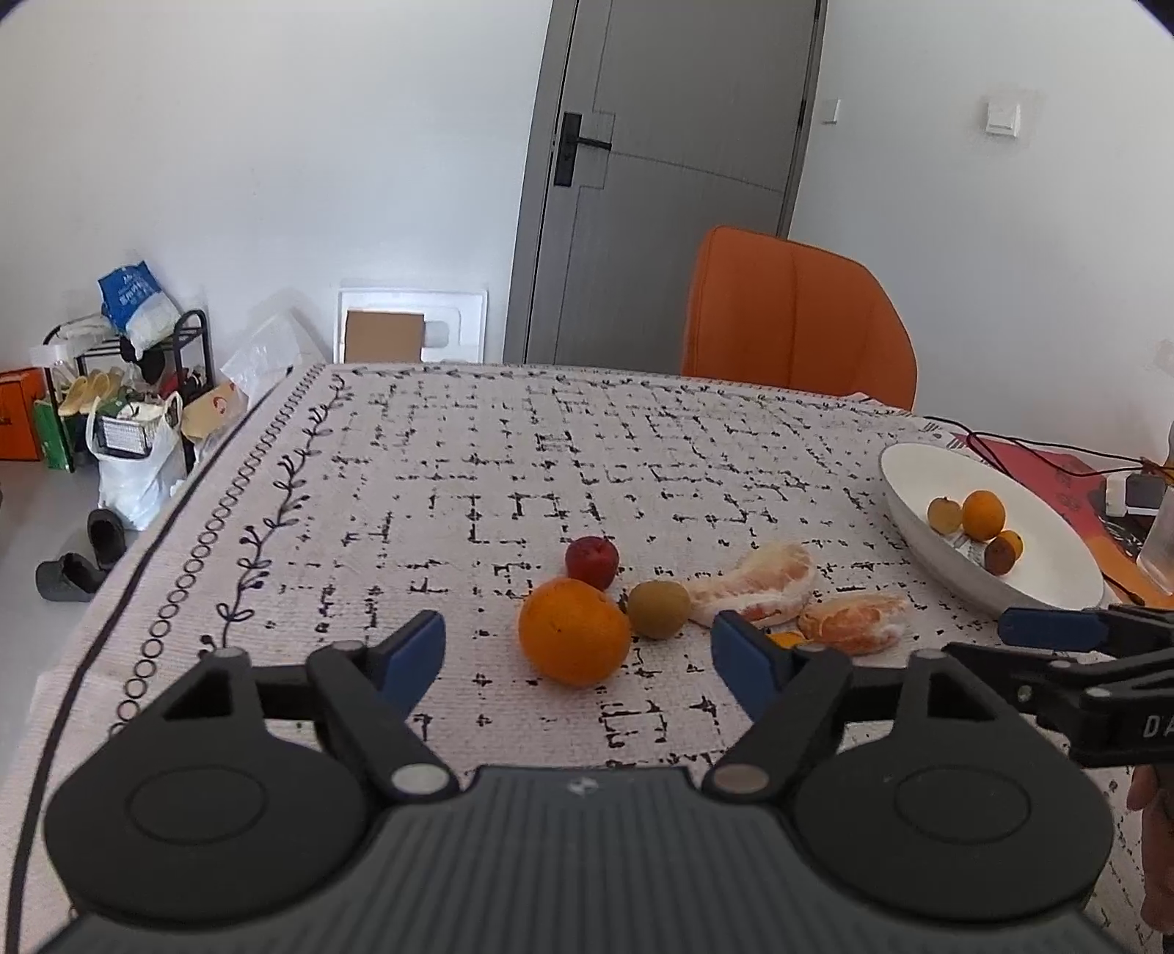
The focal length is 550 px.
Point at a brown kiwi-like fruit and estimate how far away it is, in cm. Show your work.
Position in the image: (657, 610)
Opposite edges: (659, 580), (659, 640)
Size in pixels = 640 - 580 = 60 px
Physical size ≈ 2.6 cm
Distance = focal length × physical size / size in pixels = 550 × 2.6 / 60 = 23.8 cm
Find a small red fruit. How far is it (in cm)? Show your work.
Position in the image: (592, 561)
Opposite edges: (567, 548), (617, 570)
Size in pixels = √((617 - 567)² + (570 - 548)²) = 55 px
Physical size ≈ 2.4 cm
Distance = focal length × physical size / size in pixels = 550 × 2.4 / 55 = 24.0 cm
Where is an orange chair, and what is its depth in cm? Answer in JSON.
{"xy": [795, 323], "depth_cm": 81.8}
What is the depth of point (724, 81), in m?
1.312
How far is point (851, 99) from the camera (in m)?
1.179
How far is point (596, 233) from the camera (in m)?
1.528
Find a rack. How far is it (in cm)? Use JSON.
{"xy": [181, 332], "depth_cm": 131.7}
